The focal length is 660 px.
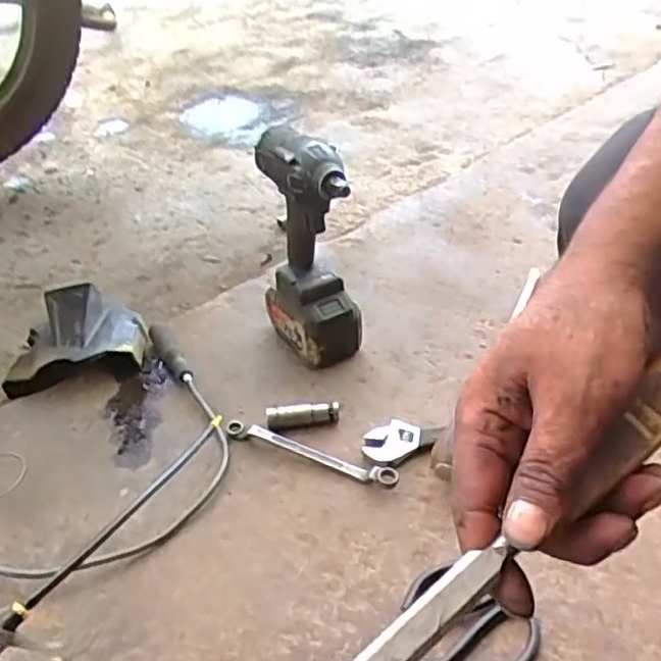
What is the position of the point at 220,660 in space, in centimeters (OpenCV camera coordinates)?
(-8.6, 26.0, 52.3)

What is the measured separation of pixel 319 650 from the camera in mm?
525

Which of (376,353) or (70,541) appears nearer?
(70,541)

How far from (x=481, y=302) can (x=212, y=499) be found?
0.431 m

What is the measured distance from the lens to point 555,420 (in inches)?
10.30

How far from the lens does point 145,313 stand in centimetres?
96.7

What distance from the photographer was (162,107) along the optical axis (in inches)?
60.47

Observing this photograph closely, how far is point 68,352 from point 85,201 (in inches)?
19.27

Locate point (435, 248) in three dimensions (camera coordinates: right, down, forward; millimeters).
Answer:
(154, -121, 979)

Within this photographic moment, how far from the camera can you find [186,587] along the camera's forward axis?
577 millimetres

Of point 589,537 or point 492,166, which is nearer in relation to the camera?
point 589,537

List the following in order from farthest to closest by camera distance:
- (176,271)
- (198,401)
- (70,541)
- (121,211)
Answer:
(121,211)
(176,271)
(198,401)
(70,541)

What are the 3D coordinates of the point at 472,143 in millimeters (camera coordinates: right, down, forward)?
(288, -379, 1341)

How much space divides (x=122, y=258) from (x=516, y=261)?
0.606 meters

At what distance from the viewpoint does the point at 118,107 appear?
60.31 inches

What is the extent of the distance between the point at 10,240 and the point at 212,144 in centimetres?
44.8

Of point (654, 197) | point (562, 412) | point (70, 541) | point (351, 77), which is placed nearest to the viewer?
point (562, 412)

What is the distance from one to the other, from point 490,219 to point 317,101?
2.160 ft

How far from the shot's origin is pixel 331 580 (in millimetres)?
574

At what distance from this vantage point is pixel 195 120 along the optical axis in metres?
1.494

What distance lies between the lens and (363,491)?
64.5cm

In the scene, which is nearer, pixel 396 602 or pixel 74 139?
pixel 396 602

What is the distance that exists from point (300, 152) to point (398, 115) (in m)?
0.859
